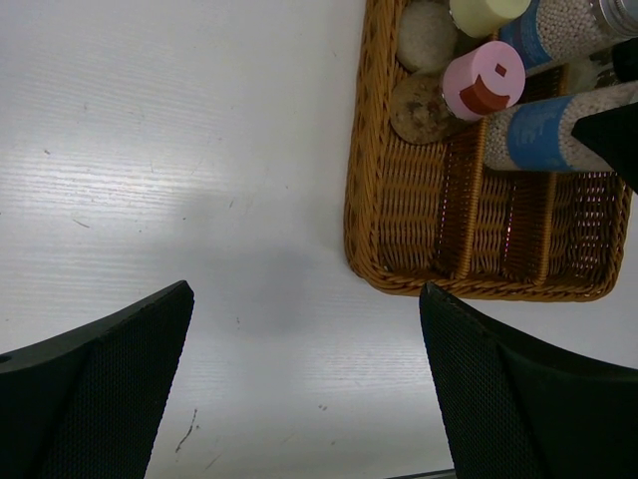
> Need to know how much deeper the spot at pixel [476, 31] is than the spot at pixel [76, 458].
20.8 centimeters
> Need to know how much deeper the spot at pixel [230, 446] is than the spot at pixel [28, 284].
6.0 centimeters
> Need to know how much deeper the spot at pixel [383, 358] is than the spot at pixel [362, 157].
6.1 centimeters
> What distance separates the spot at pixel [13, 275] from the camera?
29.0 centimeters
